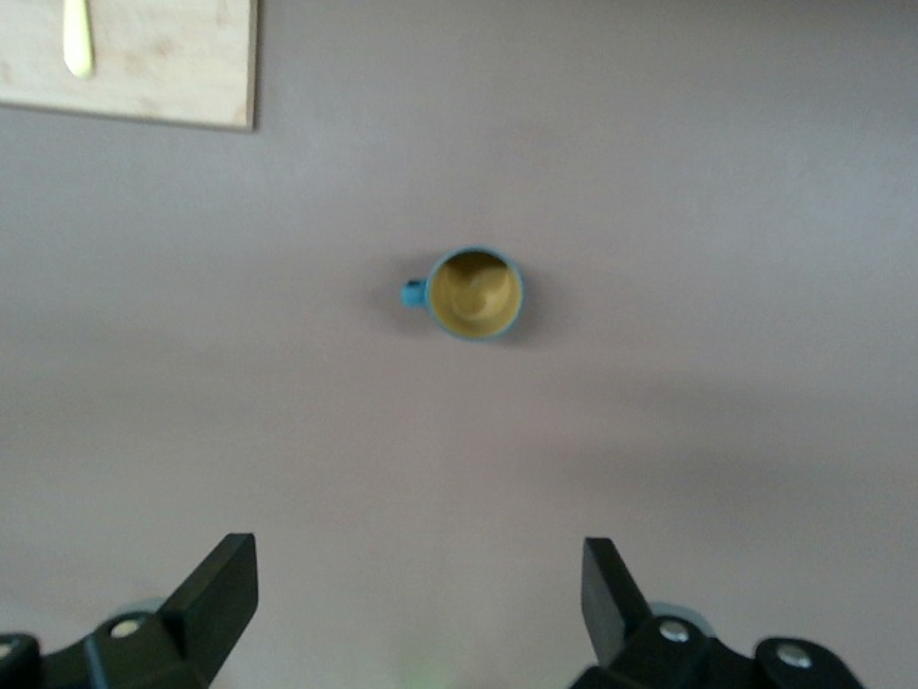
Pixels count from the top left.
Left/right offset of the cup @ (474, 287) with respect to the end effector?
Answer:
I'd say 2.6 cm right.
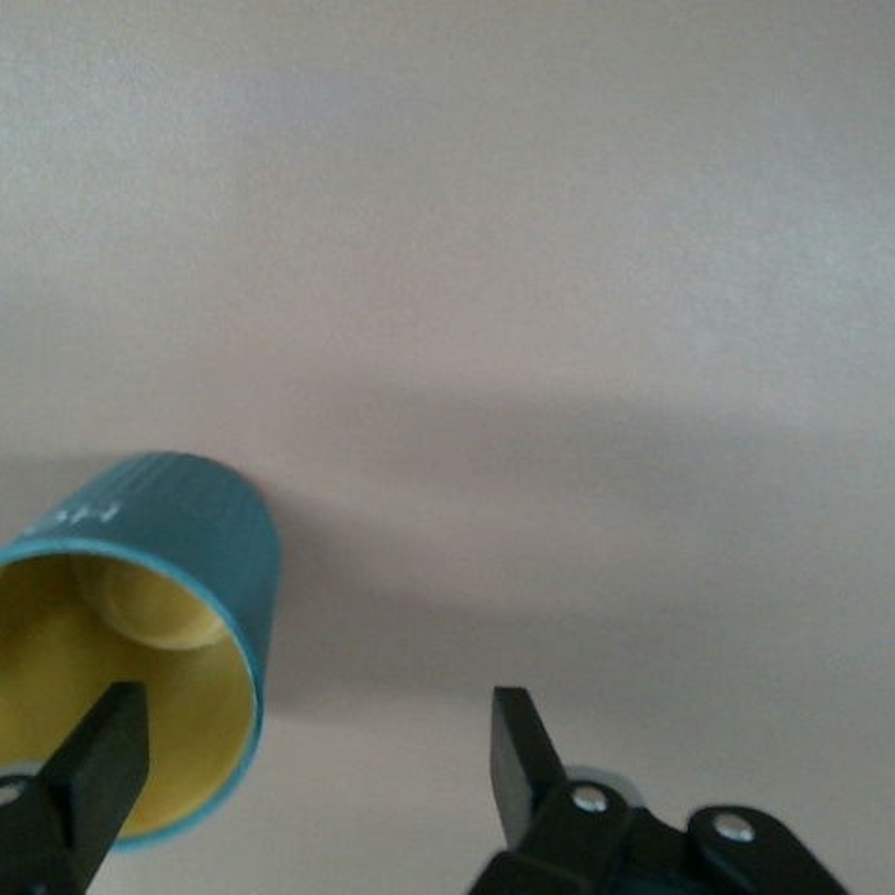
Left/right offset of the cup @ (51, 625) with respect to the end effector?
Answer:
I'd say 9.4 cm left.
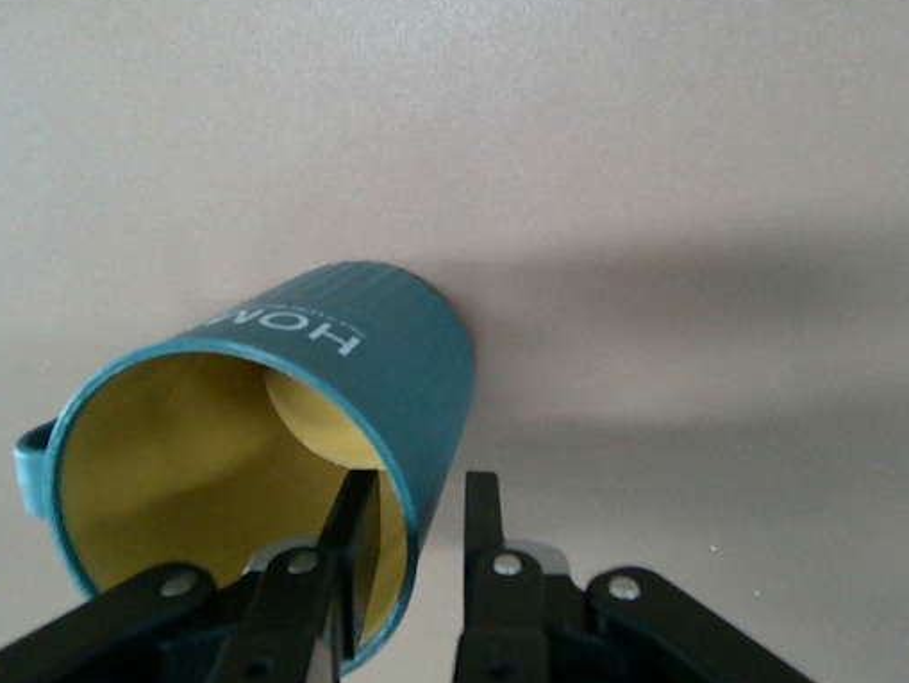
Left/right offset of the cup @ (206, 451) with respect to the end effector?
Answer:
I'd say 7.1 cm left.
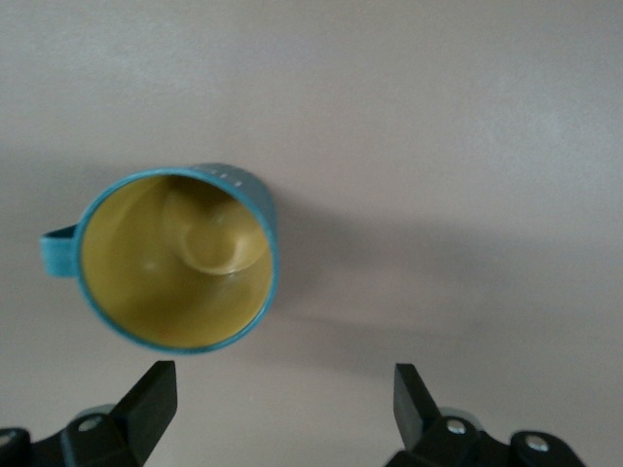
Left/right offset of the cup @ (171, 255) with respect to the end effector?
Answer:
I'd say 8.0 cm left.
